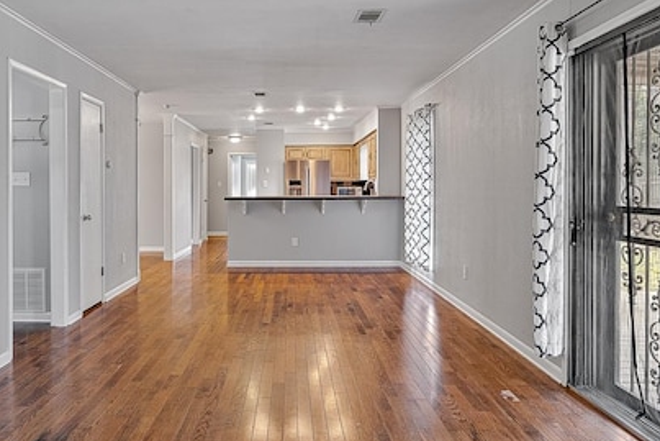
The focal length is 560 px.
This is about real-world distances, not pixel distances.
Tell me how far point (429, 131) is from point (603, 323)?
12.4ft

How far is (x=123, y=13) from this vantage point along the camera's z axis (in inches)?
152

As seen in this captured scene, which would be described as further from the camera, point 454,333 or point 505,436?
point 454,333

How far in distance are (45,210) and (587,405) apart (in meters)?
4.56

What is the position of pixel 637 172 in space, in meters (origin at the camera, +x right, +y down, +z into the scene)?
(1.56, -0.25, 2.90)

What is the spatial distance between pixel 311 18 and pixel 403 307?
302 centimetres

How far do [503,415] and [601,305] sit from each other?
0.85 m

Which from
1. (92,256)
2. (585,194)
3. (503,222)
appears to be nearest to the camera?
(585,194)

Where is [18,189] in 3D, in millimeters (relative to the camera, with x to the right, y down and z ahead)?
(-2843, -287, 5010)

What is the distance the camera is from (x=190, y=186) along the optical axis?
10.7 meters

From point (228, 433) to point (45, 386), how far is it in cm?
139

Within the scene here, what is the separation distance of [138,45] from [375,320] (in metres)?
3.21

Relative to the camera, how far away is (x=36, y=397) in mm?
3234

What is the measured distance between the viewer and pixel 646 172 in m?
2.83

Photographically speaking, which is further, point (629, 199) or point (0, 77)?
point (0, 77)

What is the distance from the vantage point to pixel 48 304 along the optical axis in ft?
16.6

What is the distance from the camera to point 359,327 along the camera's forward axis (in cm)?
490

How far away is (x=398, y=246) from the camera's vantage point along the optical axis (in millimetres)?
8329

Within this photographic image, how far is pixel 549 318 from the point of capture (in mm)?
3502

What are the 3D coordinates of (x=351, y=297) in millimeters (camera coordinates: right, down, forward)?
(225, 833, 6208)

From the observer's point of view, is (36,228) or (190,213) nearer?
(36,228)

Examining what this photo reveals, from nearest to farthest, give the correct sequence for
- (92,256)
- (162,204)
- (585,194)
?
(585,194)
(92,256)
(162,204)

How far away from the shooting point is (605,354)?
3.26 m
